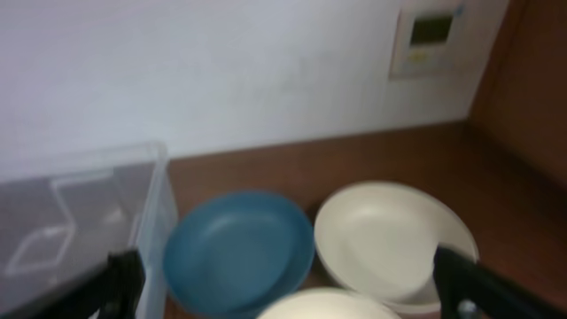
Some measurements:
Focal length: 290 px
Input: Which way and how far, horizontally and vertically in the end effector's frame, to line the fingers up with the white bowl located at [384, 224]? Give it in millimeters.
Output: Right by 162 mm and down by 212 mm
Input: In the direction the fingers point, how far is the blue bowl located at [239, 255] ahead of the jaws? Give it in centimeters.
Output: 25.2 cm
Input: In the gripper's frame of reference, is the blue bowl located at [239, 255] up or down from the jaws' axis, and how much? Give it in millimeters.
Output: Down by 233 mm
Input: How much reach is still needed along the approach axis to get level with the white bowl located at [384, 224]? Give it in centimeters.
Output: 29.8 cm
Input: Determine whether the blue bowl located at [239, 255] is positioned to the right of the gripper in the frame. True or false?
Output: False
